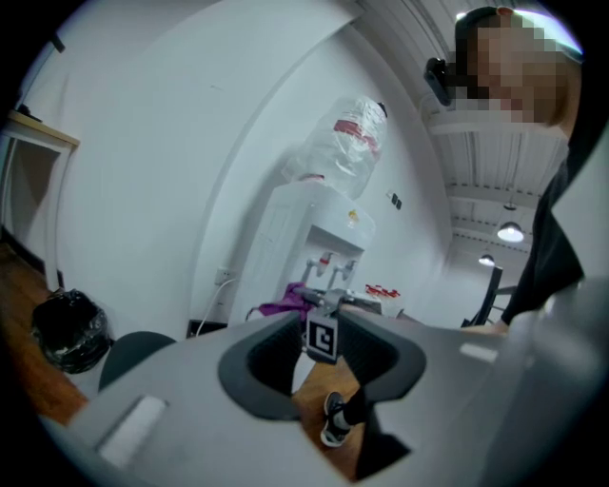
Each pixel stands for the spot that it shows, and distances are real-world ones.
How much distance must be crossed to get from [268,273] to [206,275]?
0.446 metres

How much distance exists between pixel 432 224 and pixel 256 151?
2752mm

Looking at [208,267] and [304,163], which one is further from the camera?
[208,267]

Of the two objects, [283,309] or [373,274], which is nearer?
[283,309]

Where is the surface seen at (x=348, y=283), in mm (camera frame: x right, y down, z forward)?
(135, 139, 466)

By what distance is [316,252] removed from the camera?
377 millimetres

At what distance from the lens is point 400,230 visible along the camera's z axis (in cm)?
138.4

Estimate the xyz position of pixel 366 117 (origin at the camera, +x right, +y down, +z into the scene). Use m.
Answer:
(0.196, -0.424, 0.374)

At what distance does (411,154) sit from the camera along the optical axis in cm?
126.0

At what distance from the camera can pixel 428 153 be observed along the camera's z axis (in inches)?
58.03

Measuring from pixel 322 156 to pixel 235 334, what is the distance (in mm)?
448

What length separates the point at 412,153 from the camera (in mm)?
1266

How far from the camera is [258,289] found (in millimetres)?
371

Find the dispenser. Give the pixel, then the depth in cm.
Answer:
[313, 228], 33.2 cm

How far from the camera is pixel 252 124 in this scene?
0.520m

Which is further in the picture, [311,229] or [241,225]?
[241,225]

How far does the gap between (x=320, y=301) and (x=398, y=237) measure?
1478 mm

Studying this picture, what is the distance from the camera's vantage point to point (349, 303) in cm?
21.8
